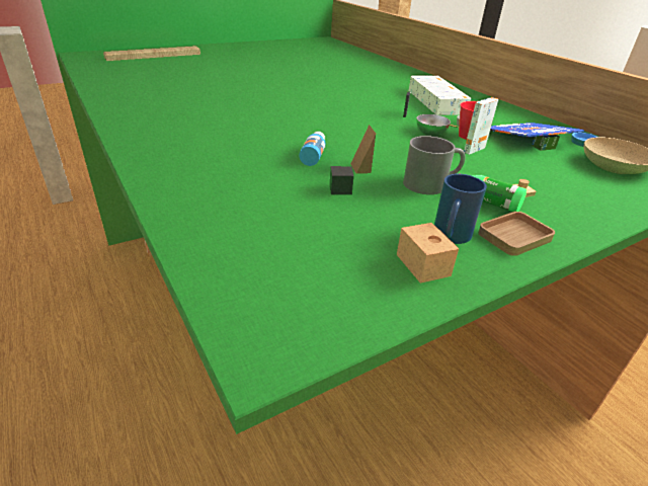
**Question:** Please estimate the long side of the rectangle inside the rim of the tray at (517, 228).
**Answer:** Roughly 104 mm

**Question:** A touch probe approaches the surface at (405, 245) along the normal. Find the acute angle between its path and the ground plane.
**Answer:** Roughly 0°

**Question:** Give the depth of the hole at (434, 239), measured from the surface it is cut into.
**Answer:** Roughly 6 mm

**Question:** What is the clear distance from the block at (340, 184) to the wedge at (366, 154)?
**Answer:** Roughly 56 mm

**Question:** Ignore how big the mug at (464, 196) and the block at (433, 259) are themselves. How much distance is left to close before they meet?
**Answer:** Roughly 19 mm

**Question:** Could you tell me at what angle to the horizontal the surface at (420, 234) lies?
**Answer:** Roughly 0°

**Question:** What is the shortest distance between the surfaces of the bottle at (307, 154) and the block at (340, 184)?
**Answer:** Roughly 84 mm

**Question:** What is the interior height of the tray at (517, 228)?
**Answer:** Roughly 14 mm

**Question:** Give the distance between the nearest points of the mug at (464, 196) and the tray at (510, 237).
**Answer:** Roughly 13 mm

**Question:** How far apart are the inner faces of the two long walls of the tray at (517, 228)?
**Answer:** Roughly 76 mm

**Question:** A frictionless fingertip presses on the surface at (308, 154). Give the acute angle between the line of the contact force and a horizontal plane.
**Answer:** Roughly 0°

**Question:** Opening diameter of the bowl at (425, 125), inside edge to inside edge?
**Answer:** Roughly 84 mm

